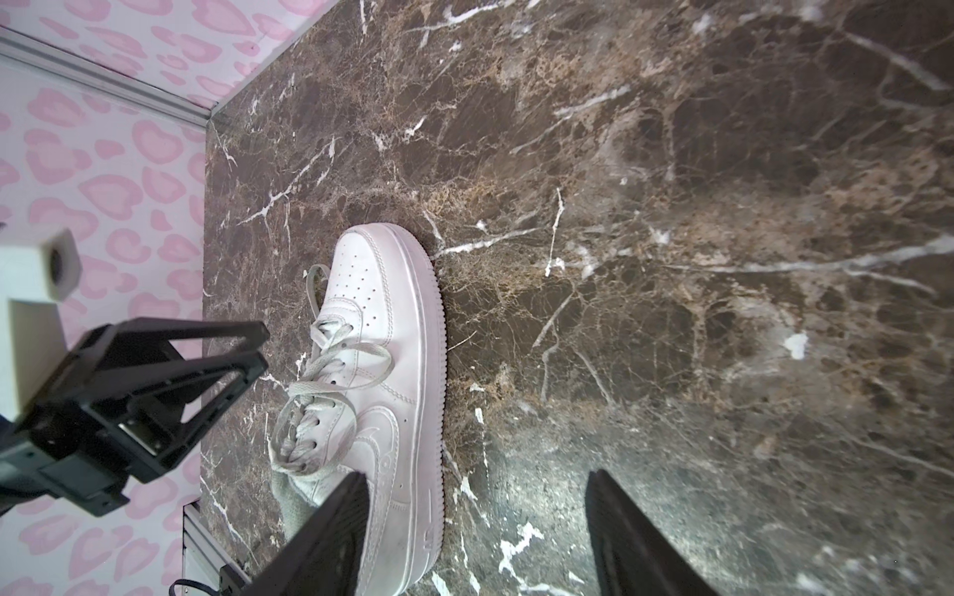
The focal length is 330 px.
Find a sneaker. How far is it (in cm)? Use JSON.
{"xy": [362, 412], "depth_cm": 23.5}
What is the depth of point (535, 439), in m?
0.231
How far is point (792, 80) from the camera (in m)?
0.157
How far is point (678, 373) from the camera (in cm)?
18.2
